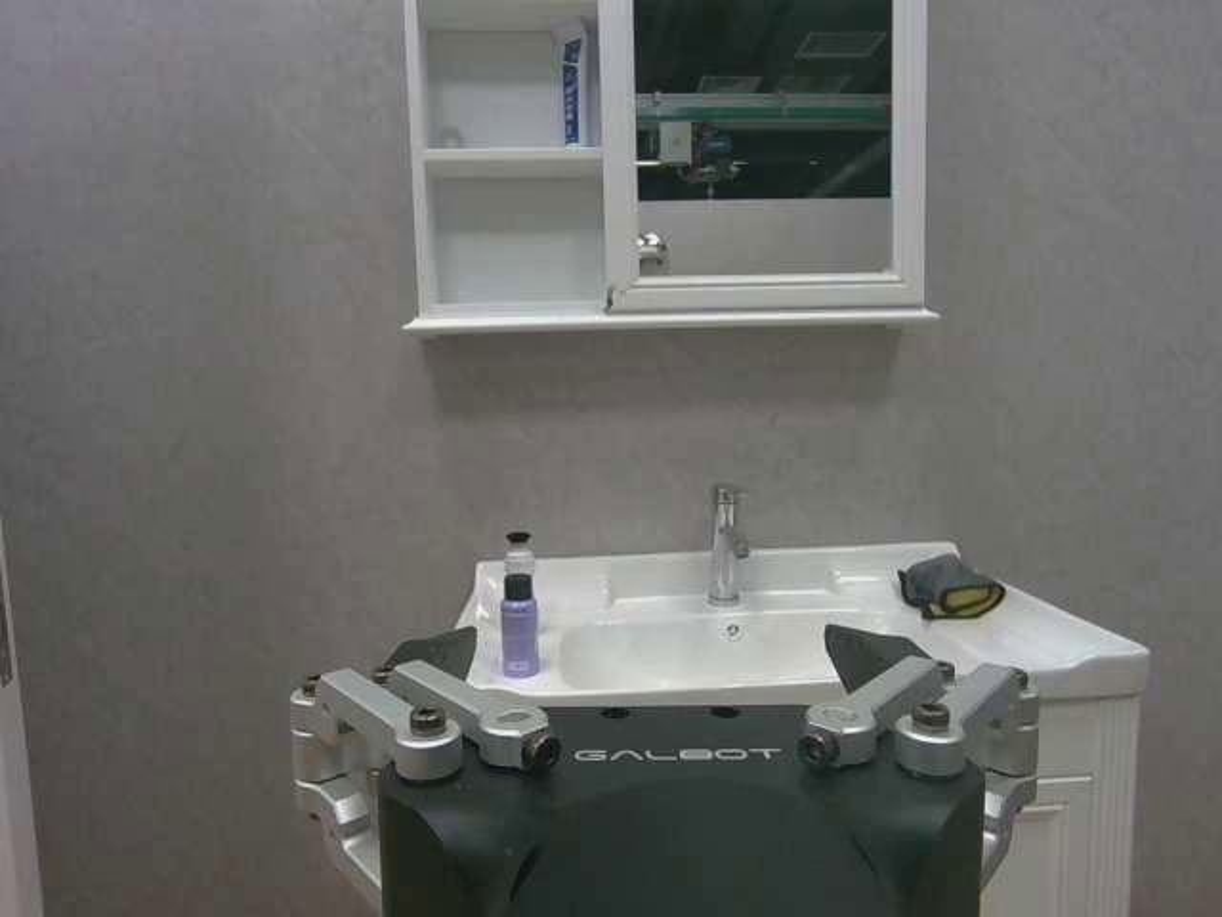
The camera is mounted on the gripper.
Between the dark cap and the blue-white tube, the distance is 30.1 inches.
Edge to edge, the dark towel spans 5.8 inches.
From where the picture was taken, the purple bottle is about 35.0 inches away.
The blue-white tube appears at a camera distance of 44.5 inches.
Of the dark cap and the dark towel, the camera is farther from the dark towel.
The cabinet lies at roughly 46.2 inches from the camera.
